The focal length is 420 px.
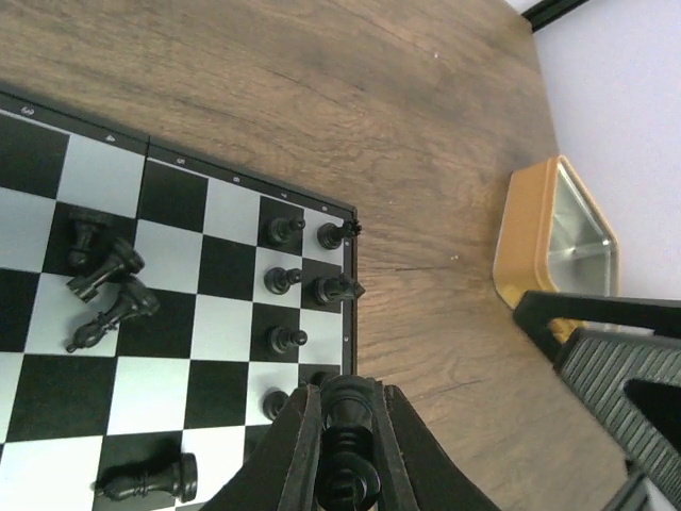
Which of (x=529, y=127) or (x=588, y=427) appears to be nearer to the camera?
(x=588, y=427)

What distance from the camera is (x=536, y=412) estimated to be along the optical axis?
44.2 cm

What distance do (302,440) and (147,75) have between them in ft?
0.768

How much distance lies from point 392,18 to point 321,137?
0.188 m

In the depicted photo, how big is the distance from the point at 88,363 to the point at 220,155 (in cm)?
13.6

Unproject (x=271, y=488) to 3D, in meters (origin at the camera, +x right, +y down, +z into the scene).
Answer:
(-0.010, 0.030, 0.055)

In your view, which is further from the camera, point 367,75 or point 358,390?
point 367,75

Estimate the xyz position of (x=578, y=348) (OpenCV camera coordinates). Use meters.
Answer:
(0.063, 0.024, 0.111)

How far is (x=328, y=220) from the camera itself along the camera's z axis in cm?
27.6

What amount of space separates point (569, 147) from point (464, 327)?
46.2cm

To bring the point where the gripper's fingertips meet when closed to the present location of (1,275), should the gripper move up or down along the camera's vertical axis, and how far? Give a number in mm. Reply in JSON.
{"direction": "up", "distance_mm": 29}

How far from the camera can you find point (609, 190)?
636 mm

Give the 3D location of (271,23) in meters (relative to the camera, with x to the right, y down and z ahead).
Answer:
(-0.053, -0.171, 0.300)

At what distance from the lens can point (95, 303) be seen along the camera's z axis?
0.177 m

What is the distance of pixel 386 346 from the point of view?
0.312 meters

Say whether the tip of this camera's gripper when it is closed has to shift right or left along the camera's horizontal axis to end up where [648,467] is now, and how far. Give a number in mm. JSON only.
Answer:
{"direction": "right", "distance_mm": 77}

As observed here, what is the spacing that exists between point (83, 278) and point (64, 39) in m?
0.128

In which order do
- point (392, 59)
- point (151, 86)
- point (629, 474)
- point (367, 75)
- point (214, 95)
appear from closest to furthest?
point (151, 86)
point (214, 95)
point (367, 75)
point (392, 59)
point (629, 474)

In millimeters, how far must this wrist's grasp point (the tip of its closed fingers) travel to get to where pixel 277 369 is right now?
141

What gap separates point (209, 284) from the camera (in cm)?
21.2

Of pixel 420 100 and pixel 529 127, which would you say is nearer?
pixel 420 100

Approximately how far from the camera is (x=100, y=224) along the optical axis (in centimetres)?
17.3

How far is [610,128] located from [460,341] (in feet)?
1.599

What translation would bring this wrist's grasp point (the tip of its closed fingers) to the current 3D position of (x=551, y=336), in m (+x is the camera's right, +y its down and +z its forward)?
(0.084, -0.003, 0.075)

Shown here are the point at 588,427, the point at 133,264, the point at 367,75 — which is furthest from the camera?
the point at 588,427

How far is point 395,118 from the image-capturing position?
378 mm

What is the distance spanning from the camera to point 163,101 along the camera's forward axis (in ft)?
0.767
